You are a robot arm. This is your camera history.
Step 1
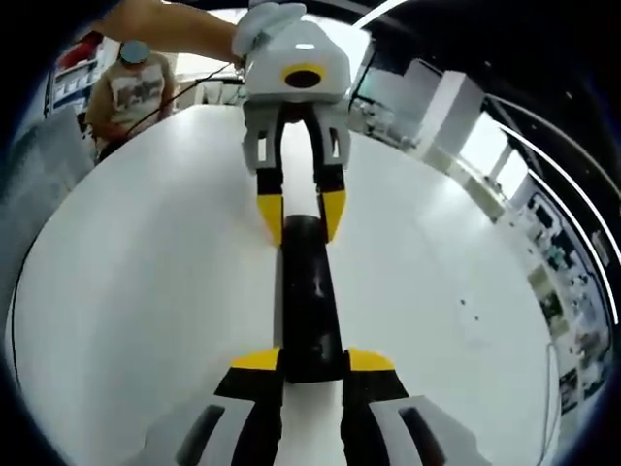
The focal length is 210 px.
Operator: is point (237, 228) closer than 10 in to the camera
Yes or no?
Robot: yes
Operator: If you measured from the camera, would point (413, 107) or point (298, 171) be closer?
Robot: point (298, 171)
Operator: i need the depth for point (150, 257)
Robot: 5.5 in
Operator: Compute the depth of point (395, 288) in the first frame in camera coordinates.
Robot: 7.9 in
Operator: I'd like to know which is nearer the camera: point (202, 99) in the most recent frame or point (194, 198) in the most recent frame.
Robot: point (194, 198) in the most recent frame
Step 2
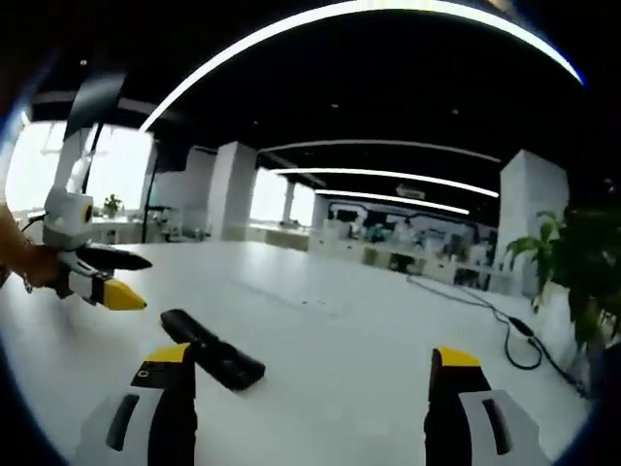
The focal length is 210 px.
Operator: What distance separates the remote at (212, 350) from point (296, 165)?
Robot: 194.9 in
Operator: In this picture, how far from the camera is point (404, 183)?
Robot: 161.9 in
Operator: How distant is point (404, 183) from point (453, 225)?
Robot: 58.0 in
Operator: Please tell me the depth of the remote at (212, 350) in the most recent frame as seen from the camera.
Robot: 6.6 in
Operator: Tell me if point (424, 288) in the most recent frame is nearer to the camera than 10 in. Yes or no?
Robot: no
